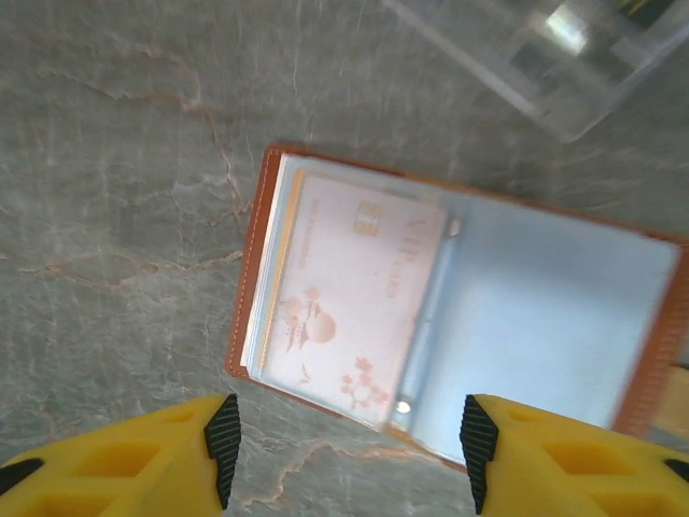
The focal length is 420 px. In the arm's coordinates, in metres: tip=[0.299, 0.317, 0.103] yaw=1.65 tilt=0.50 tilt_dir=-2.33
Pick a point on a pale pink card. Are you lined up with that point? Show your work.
Pale pink card: at (350, 285)
Where the gripper would land: (411, 335)
Gap right in the picture ≈ -0.023 m
Gap up in the picture ≈ 0.017 m
Picture right, in the arm's axes = (cos(yaw), sin(yaw)) = (cos(1.65), sin(1.65)) = (-0.079, 0.997)
Picture up, in the arm's axes = (-sin(yaw), cos(yaw)) = (-0.997, -0.079)
Move = gap right * picture right + gap up * picture up = -0.023 * (-0.079, 0.997) + 0.017 * (-0.997, -0.079) = (-0.015, -0.024) m
Goal = tip + move = (0.299, 0.317) + (-0.015, -0.024) = (0.284, 0.293) m
Distance to move = sqrt((-0.015)^2 + (-0.024)^2) = 0.028 m
Lined up (within 0.02 m)? 0.028 >= 0.02, so no
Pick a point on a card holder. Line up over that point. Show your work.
Card holder: at (603, 323)
Where the gripper would land: (411, 335)
Gap right in the picture ≈ 0.063 m
Gap up in the picture ≈ 0.008 m
Picture right, in the arm's axes = (cos(yaw), sin(yaw)) = (cos(1.65), sin(1.65)) = (-0.079, 0.997)
Picture up, in the arm's axes = (-sin(yaw), cos(yaw)) = (-0.997, -0.079)
Move = gap right * picture right + gap up * picture up = 0.063 * (-0.079, 0.997) + 0.008 * (-0.997, -0.079) = (-0.013, 0.062) m
Goal = tip + move = (0.299, 0.317) + (-0.013, 0.062) = (0.286, 0.379) m
Distance to move = sqrt((-0.013)^2 + 0.062^2) = 0.063 m
Lined up to begin with (within 0.02 m)? 0.063 >= 0.02, so no
